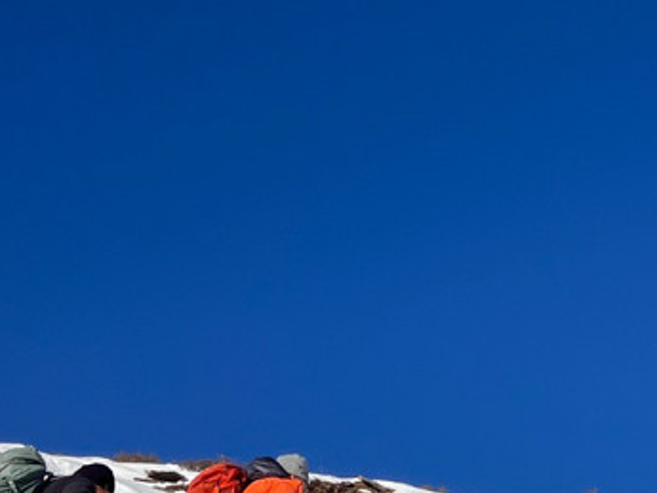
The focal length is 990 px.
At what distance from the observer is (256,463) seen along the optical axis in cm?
639

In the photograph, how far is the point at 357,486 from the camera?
27.0 metres

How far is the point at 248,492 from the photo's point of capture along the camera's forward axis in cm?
623

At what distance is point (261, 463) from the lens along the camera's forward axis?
6.37 metres

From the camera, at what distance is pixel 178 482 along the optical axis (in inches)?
963

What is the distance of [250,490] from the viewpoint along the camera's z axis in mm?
6242

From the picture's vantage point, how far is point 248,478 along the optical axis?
642 centimetres

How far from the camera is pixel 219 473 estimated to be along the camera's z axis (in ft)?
20.6

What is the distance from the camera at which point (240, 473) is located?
6316 mm
